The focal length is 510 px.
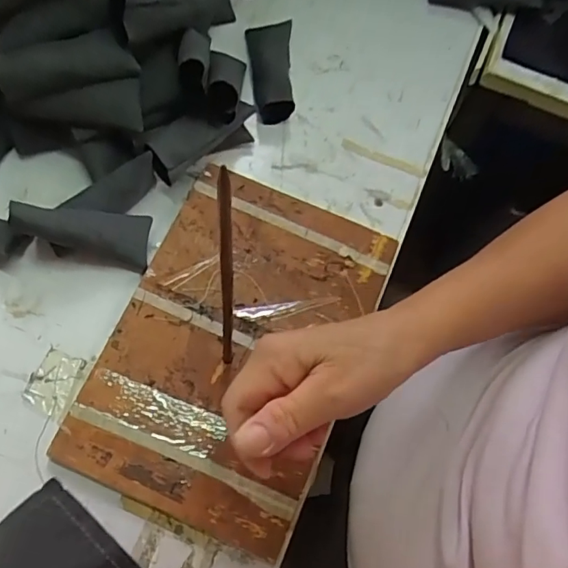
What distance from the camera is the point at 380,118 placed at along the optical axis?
503 mm

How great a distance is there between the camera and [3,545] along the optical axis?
233mm

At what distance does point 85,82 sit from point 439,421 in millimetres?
366

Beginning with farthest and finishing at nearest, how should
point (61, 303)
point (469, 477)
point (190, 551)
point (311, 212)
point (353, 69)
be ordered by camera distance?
1. point (353, 69)
2. point (311, 212)
3. point (61, 303)
4. point (190, 551)
5. point (469, 477)

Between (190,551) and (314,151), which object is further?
(314,151)

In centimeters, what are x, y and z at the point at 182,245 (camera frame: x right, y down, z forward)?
(-8.4, -2.9, 41.3)

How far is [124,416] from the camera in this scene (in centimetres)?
35.1

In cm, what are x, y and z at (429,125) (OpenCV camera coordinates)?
(13.1, -14.1, 50.8)

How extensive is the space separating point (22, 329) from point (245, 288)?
17.9 centimetres

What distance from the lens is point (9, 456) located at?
33.7 centimetres

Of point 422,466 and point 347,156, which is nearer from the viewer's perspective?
point 422,466

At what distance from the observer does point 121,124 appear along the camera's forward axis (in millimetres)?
415

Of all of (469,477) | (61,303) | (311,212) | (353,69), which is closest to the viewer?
(469,477)

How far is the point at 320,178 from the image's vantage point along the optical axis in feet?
1.541

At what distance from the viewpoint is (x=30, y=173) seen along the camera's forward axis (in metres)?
0.428

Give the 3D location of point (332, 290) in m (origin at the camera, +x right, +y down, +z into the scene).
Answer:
(0.037, 0.008, 0.415)

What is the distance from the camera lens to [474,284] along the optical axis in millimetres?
300

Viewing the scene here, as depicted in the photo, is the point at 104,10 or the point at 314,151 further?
the point at 314,151

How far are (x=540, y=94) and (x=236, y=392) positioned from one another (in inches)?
17.99

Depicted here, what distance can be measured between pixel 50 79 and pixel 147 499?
1.058 feet

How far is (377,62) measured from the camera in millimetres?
525

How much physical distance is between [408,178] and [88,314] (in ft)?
0.992
